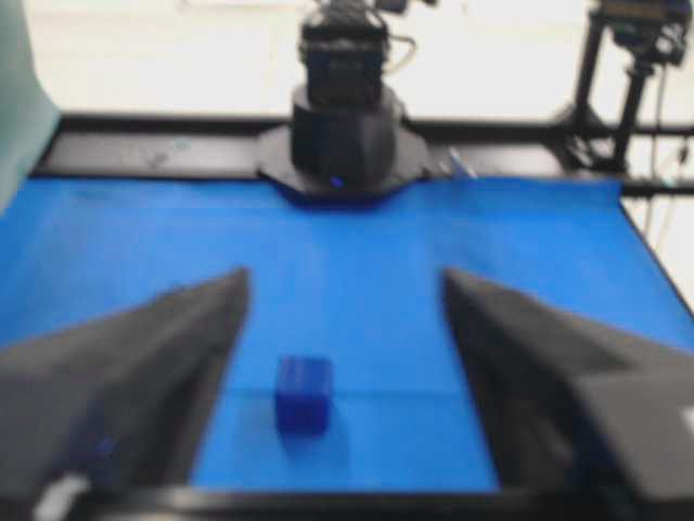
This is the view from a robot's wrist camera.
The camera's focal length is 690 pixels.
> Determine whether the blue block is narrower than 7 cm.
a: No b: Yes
b: Yes
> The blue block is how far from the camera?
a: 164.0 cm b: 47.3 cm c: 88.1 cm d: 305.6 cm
b: 47.3 cm
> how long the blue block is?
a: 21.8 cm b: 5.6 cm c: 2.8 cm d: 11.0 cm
b: 5.6 cm
